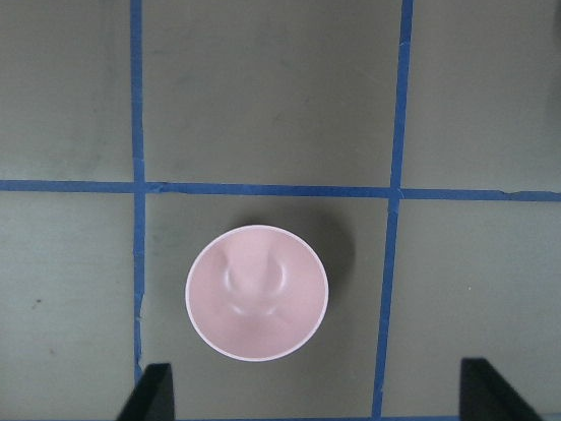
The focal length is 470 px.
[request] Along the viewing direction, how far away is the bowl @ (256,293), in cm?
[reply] 44.0 cm, roughly.
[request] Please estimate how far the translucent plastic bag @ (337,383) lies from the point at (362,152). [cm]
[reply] No translucent plastic bag in view, so I can't say.
